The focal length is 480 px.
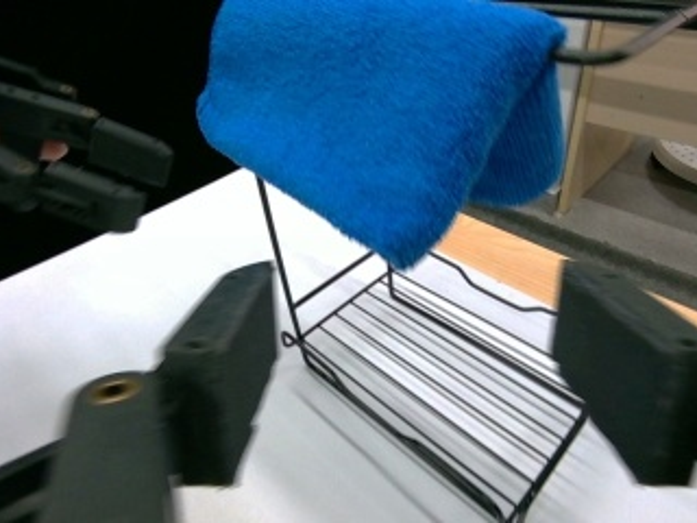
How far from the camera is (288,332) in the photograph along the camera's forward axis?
0.420 m

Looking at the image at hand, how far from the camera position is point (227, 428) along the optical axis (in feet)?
0.236

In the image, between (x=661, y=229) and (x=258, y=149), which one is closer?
(x=258, y=149)

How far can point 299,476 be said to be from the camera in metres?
0.320

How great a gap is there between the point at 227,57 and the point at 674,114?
135.3 cm

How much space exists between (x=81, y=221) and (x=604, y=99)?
142.4 cm

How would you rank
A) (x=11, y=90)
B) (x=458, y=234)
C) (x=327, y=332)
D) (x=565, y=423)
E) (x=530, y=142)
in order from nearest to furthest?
(x=530, y=142) → (x=11, y=90) → (x=565, y=423) → (x=327, y=332) → (x=458, y=234)

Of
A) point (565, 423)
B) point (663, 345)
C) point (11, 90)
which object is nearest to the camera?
point (663, 345)

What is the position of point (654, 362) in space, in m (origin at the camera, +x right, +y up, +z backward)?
(0.045, -0.015, -0.066)

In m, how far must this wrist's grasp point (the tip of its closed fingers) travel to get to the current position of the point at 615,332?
0.047

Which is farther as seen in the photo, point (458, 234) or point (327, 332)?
point (458, 234)

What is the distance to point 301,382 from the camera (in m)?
0.380

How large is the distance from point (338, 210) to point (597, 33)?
134.4 cm

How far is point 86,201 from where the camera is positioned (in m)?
0.224

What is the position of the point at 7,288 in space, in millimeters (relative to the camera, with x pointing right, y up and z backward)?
(-362, -29, -521)

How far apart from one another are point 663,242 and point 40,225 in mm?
1863

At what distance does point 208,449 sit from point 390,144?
0.104 metres

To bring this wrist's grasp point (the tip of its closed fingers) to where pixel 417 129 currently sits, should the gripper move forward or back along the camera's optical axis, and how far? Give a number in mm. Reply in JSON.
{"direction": "forward", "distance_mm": 28}

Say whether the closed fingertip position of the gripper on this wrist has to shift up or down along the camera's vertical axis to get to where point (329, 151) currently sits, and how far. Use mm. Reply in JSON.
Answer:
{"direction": "up", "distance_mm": 45}

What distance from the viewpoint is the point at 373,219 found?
0.495ft

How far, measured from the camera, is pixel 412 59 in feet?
0.462

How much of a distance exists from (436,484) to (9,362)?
0.384 m

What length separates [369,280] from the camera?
0.468 m

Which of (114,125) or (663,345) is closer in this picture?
(663,345)

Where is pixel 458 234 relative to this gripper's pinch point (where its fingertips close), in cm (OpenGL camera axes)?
(11.2, 3.8, -42.8)

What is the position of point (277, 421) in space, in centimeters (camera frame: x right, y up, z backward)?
(-5.2, -11.9, -35.5)

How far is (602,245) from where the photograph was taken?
1.409m
